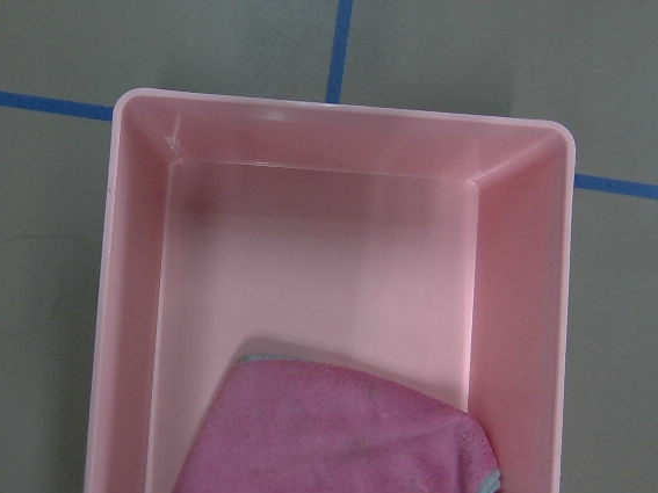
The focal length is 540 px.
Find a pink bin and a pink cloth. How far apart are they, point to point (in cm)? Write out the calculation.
Pink bin: at (327, 129), depth ~ 30.9 cm
Pink cloth: at (333, 454), depth ~ 36.0 cm
Gap in the image plane ~ 20.4 cm
Depth gap = 36.0 - 30.9 = 5.1 cm
Distance = sqrt(gap in the image plane**2 + depth gap**2) = sqrt(20.4**2 + 5.1**2) = 21.0 cm
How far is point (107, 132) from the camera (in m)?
0.378
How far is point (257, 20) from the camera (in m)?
0.384
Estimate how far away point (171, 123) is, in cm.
31.5
